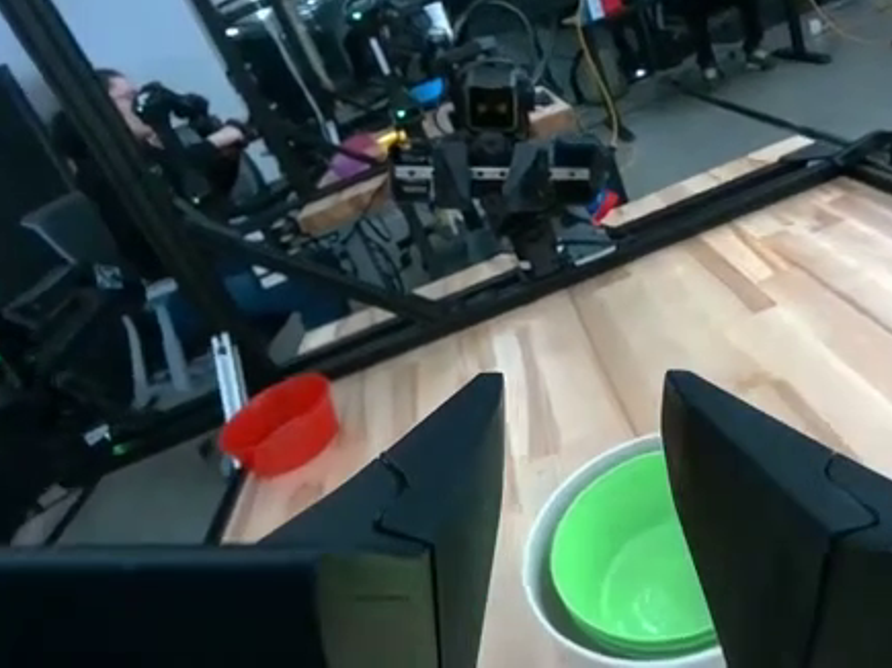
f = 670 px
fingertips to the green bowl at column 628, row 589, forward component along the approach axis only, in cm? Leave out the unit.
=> 19.4
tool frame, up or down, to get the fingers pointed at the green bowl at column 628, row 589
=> down
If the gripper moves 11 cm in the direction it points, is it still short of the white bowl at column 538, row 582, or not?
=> Yes
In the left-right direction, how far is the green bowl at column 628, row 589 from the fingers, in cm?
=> right 4.3
